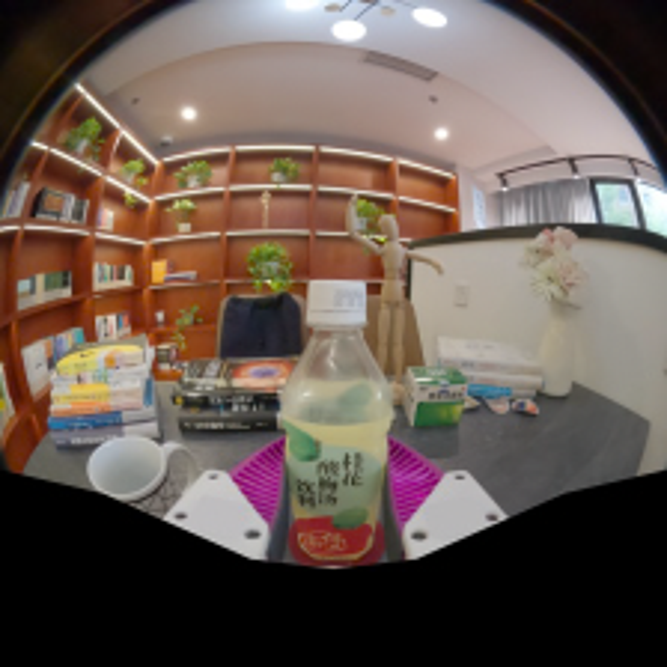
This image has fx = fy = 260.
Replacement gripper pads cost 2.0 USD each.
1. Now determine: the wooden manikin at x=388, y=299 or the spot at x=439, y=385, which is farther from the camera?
the wooden manikin
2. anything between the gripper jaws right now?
Yes, there's a clear plastic drink bottle with a white cap between the jaws.
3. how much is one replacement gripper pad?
One replacement gripper pad costs 2.0 USD.
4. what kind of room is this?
It looks like a study or reading room with wooden bookshelves along the walls.
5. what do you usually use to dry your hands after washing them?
A towel
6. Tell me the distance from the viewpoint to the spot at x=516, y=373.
roughly 41.5 cm
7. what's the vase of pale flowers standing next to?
It's standing next to a stack of books on the table.
